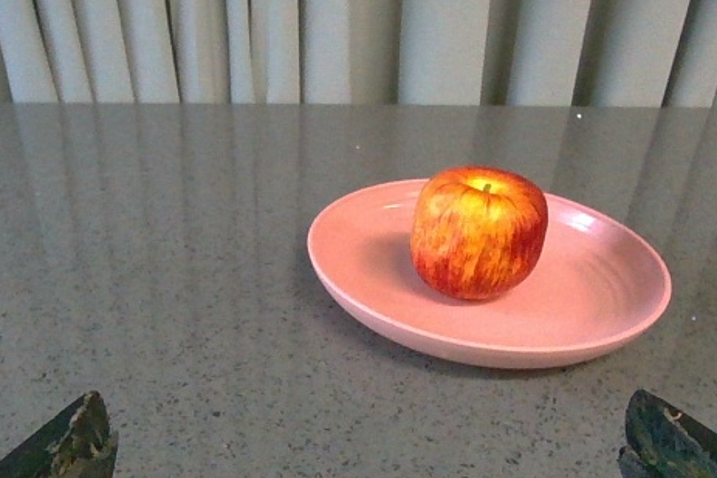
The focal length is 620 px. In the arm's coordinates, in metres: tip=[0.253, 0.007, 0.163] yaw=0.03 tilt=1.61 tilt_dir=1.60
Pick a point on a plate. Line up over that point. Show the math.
Plate: pixel (595, 308)
Going straight down, the gripper lands: below the image
Error right in the image ≈ 0.155 m
Error up in the image ≈ 0.203 m
Image right, in the arm's axes = (cos(yaw), sin(yaw)) = (cos(0.03), sin(0.03)) = (1.000, 0.030)
Image up, in the arm's axes = (-sin(yaw), cos(yaw)) = (-0.030, 1.000)
Move = error right * image right + error up * image up = 0.155 * (1.000, 0.030) + 0.203 * (-0.030, 1.000) = (0.149, 0.208) m
Goal = tip + move = (0.253, 0.007) + (0.149, 0.208) = (0.402, 0.215) m
Length of the move = sqrt(0.149^2 + 0.208^2) = 0.256 m
Lined up before the move (within 0.02 m)? 0.256 >= 0.02, so no
